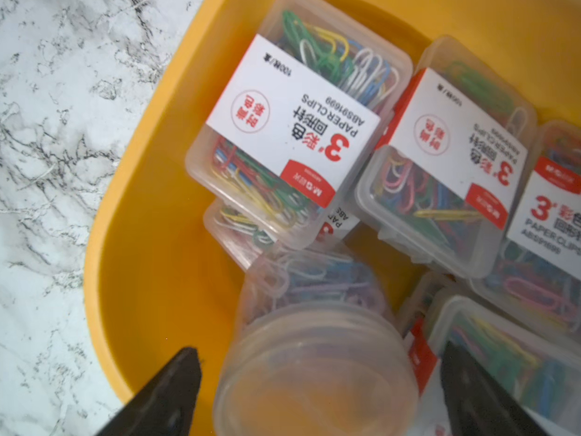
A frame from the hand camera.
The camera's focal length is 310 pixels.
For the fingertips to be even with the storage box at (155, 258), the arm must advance 1.0 inches.
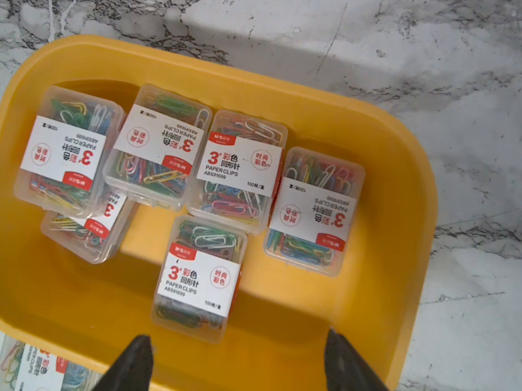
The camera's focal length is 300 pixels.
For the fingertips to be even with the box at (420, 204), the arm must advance 2.9 inches.
